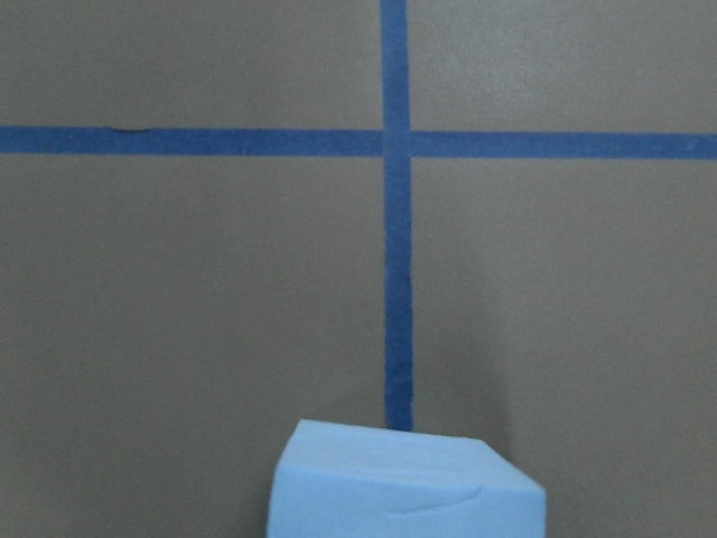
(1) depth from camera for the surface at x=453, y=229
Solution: ~18.4 cm
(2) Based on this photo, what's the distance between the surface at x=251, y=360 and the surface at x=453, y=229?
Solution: ~8.4 cm
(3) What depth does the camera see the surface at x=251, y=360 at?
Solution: ~17.6 cm
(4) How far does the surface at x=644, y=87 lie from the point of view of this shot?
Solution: ~19.3 cm
